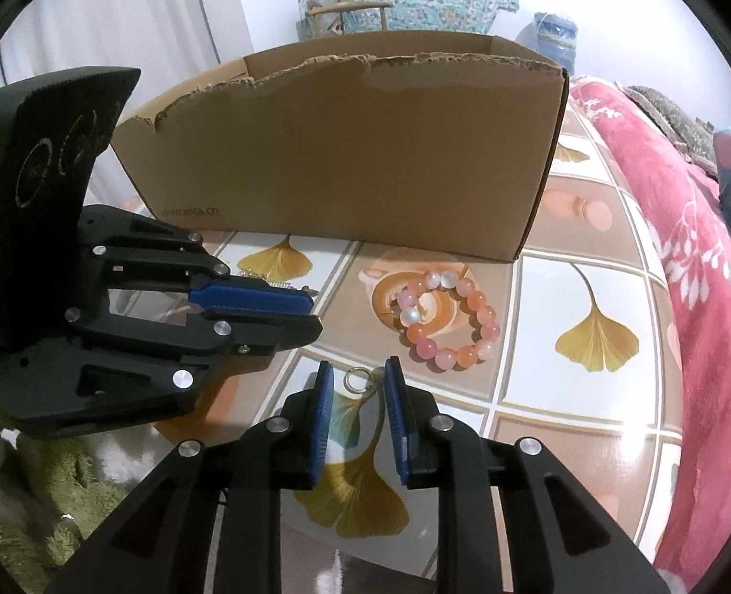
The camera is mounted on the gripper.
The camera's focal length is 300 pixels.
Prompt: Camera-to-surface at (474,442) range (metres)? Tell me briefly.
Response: Roughly 0.069 m from the viewpoint.

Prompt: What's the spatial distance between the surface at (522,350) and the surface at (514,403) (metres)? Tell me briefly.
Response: roughly 0.027 m

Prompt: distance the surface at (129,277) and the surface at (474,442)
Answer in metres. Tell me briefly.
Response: Around 0.150 m, point to point.

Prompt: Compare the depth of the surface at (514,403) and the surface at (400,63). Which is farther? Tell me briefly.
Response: The surface at (514,403), I'd say.

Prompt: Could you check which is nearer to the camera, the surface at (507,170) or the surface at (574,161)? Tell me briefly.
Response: The surface at (507,170), it seems.

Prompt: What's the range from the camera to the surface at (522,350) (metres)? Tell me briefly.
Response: About 0.125 m.

